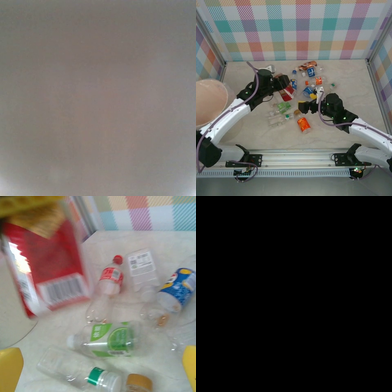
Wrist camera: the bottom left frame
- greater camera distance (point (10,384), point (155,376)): point (155,376)
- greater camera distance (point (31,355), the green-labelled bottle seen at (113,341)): point (31,355)
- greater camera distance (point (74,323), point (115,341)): point (74,323)
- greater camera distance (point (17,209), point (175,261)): point (175,261)
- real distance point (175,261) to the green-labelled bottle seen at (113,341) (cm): 30.1
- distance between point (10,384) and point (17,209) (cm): 11.6
